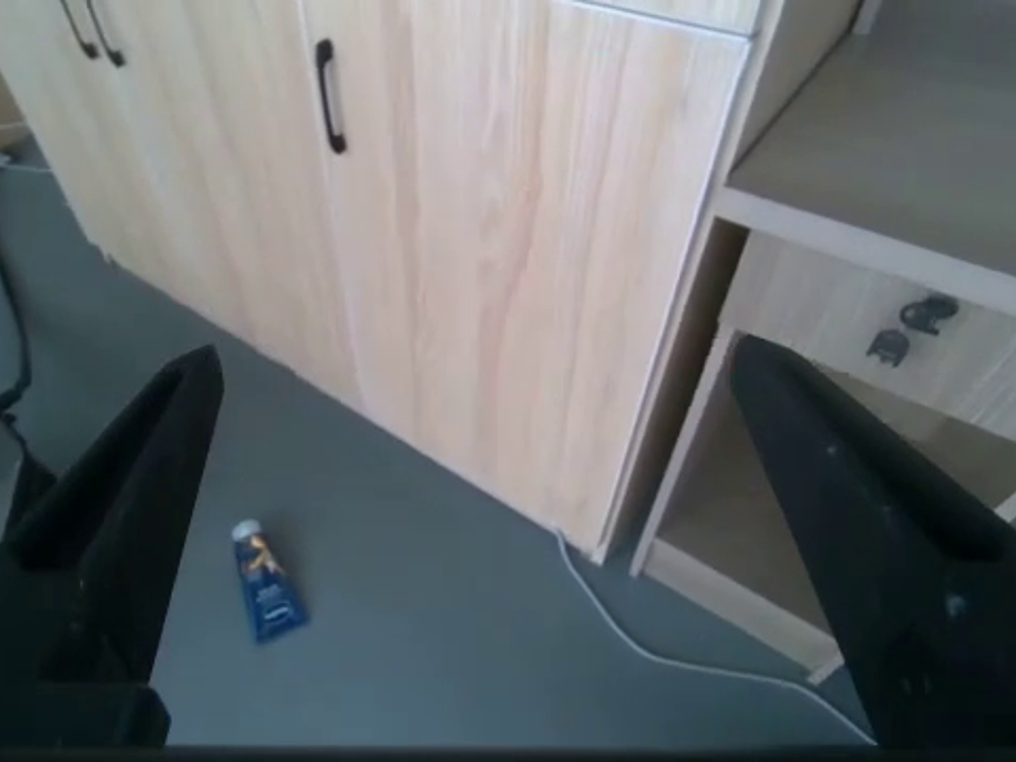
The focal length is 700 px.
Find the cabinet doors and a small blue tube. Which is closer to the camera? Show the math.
Cabinet doors: at (430, 233), depth ~ 79.2 cm
Small blue tube: at (269, 587), depth ~ 105.6 cm
Compare the depths: 79.2 < 105.6
Closer: cabinet doors
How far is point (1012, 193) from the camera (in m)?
0.526
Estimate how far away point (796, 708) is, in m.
0.967
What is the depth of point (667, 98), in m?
0.534
